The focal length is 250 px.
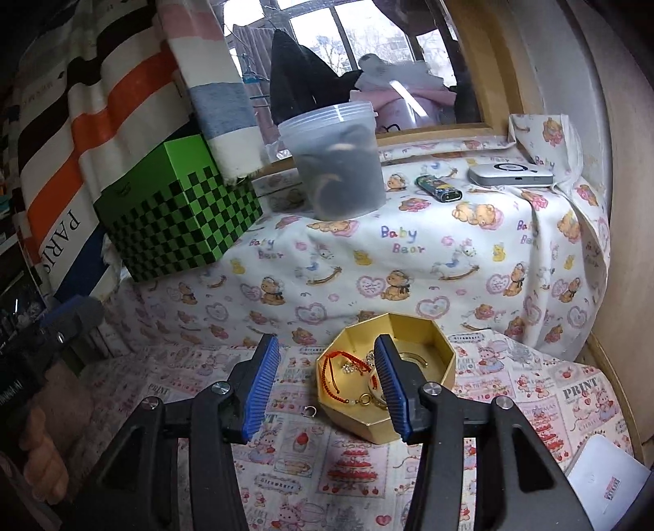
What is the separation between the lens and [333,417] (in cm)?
18.7

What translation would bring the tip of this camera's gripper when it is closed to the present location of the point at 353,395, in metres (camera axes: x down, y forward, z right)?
(0.077, 0.088, 0.024)

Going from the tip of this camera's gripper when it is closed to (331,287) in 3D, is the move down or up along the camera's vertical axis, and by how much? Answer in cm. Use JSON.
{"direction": "up", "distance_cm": 2.5}

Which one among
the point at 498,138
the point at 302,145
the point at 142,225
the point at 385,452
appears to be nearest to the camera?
the point at 385,452

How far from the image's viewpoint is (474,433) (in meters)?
0.062

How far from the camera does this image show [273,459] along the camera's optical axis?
17.4 cm

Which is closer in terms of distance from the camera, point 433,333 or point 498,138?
point 433,333

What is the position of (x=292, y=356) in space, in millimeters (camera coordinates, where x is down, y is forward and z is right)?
(97, 287, -41)

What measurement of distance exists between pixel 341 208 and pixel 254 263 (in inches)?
4.08

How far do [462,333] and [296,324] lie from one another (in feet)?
0.624

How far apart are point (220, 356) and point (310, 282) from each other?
18.2 centimetres

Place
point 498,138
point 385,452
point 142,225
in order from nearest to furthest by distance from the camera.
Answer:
point 385,452 → point 142,225 → point 498,138

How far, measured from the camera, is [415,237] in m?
0.198

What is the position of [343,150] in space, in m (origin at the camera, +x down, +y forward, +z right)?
(-0.105, 0.193, 0.014)

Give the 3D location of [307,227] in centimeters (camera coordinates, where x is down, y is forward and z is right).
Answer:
(-4.4, 22.7, -1.8)

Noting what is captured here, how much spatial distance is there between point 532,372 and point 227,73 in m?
0.460

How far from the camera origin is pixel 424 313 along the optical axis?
0.807 feet

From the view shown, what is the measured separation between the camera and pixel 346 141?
0.619 feet

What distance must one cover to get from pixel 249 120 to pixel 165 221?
0.143 m

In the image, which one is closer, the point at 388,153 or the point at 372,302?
the point at 372,302

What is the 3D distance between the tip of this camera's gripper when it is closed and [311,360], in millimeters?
158

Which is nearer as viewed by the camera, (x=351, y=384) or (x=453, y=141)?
(x=351, y=384)

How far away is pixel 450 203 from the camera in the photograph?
7.59 inches

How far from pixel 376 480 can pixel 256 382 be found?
145 mm

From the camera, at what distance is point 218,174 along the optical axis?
0.242 m

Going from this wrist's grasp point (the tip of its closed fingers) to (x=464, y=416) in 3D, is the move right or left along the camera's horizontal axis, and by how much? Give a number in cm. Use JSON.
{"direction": "right", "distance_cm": 4.5}

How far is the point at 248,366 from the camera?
0.291 ft
